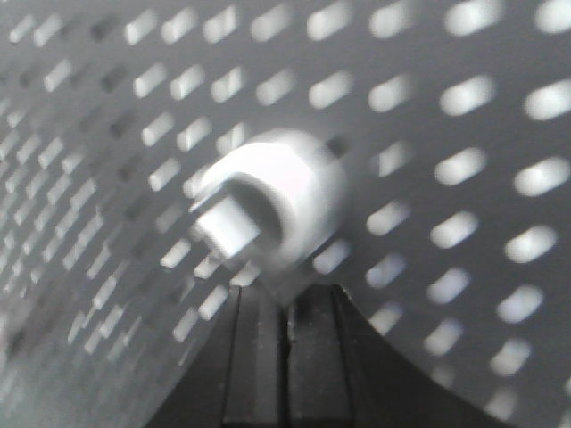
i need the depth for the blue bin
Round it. I'd need a view that shows the blue bin, and this one doesn't.
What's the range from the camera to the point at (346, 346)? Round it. Approx. 8 cm
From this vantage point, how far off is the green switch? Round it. No green switch in view, so I can't say.
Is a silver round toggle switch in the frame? Yes
